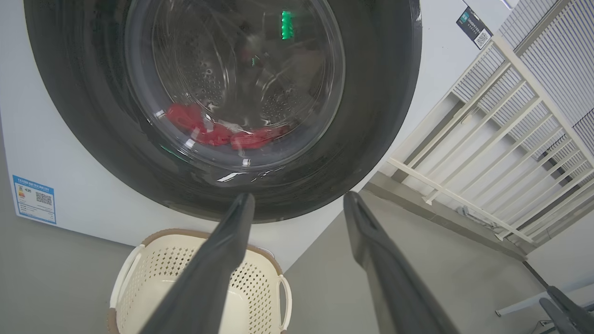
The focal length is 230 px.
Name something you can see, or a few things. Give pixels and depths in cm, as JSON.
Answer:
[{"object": "green glint", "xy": [287, 24], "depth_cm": 34.6}]

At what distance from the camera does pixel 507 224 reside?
2.14 m

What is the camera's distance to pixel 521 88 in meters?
1.46

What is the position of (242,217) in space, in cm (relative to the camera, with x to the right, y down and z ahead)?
(-2.1, 2.0, 8.9)

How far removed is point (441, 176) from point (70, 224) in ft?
7.00

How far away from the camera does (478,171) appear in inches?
71.81

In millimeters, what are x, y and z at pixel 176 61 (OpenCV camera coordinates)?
(-203, -178, 392)

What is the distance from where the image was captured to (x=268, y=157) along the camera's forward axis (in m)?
0.44

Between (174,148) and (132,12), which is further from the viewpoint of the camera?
(174,148)

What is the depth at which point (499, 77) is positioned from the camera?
1421 mm

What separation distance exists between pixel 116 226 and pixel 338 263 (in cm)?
71.7

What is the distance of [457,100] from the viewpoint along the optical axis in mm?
1595

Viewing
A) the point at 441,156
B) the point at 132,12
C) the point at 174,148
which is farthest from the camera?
the point at 441,156

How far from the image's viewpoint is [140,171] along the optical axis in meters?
0.37

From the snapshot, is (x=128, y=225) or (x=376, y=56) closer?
(x=376, y=56)

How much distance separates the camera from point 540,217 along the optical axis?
7.061ft

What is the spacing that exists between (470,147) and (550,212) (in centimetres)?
136.3

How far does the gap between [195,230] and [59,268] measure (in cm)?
26.9
